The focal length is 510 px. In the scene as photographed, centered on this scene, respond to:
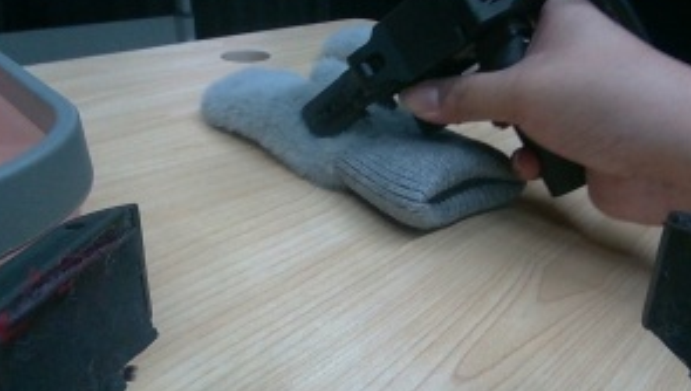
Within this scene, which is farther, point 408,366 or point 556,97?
point 556,97

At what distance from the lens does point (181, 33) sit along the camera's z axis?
1690mm

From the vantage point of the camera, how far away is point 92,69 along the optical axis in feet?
1.527

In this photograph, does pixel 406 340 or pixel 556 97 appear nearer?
pixel 406 340

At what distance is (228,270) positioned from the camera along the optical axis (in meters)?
0.212

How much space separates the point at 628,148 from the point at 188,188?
0.210 meters

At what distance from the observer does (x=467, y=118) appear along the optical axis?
0.780 feet

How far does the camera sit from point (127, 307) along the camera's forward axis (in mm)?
82

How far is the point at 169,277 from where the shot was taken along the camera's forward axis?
0.206 metres

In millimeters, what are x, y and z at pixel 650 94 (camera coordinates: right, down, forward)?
(113, -37, 188)

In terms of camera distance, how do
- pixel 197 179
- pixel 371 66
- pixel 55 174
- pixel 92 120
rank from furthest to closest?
pixel 92 120 > pixel 197 179 > pixel 371 66 > pixel 55 174

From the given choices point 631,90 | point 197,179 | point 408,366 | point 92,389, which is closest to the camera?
point 92,389

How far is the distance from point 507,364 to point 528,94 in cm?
10.8

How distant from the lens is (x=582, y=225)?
0.257m

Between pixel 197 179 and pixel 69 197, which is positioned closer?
pixel 69 197

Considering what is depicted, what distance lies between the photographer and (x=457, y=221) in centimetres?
25.6

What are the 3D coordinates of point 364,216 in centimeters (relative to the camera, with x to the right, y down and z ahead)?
(0.9, 1.1, 25.6)

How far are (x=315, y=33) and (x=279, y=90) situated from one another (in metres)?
0.340

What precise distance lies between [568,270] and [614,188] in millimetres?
41

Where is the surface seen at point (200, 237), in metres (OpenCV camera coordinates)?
(-0.067, 0.020, 0.234)

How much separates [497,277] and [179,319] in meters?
0.130

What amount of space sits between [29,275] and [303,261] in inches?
6.36

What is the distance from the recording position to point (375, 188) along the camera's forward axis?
24.2 centimetres
